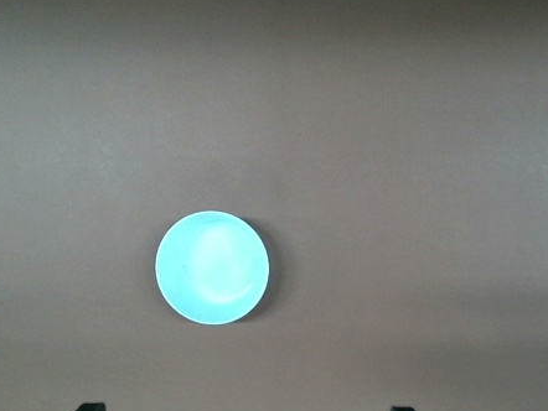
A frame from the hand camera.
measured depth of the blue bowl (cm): 54.0
